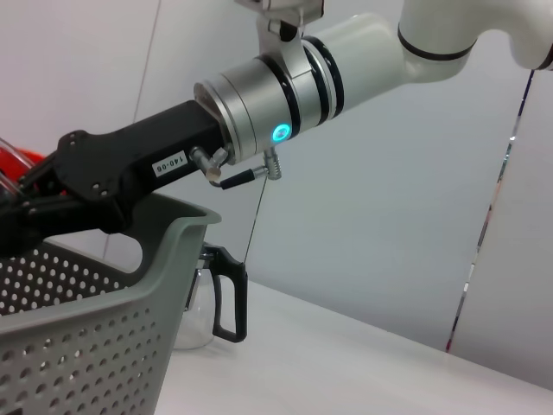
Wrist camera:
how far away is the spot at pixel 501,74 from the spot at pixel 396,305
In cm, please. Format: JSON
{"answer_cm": 41.1}
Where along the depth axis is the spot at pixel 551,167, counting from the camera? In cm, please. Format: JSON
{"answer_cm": 82.6}
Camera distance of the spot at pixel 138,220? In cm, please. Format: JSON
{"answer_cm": 38.2}
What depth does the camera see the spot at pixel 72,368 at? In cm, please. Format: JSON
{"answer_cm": 24.1}
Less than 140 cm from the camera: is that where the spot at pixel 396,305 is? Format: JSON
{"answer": true}
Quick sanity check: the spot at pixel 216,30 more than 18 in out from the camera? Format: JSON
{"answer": true}
